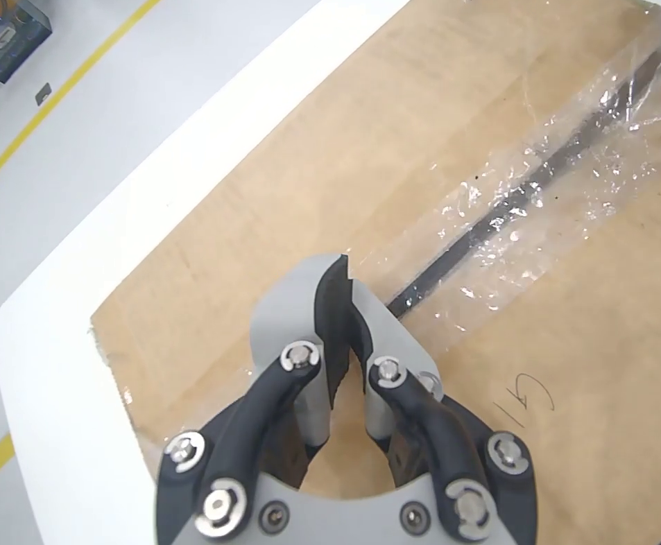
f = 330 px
In the actual world, the spot at pixel column 308, row 168 is how far from the spot at pixel column 625, row 217?
[A] 293 millimetres [B] 616 millimetres [C] 140 millimetres [D] 1293 millimetres
C
Report the depth value at the spot at pixel column 83, row 361.
[A] 417 millimetres [B] 90 millimetres [C] 42 millimetres [D] 193 millimetres
A
Distance between the spot at pixel column 416, row 298 and the spot at pixel column 318, row 152 please
[A] 29 millimetres [B] 92 millimetres [C] 63 millimetres [D] 43 millimetres
B
What depth does the camera see the spot at pixel column 625, row 217 at?
[A] 66 millimetres [B] 117 millimetres [C] 205 millimetres [D] 360 millimetres
B
Is the spot at pixel column 416, row 298 more than 70 millimetres from where the picture was taken?
[A] Yes [B] No
A
Say how far the spot at pixel column 83, row 361 is from the spot at pixel column 127, row 219.
[A] 471 millimetres [B] 190 millimetres [C] 121 millimetres [D] 299 millimetres
B
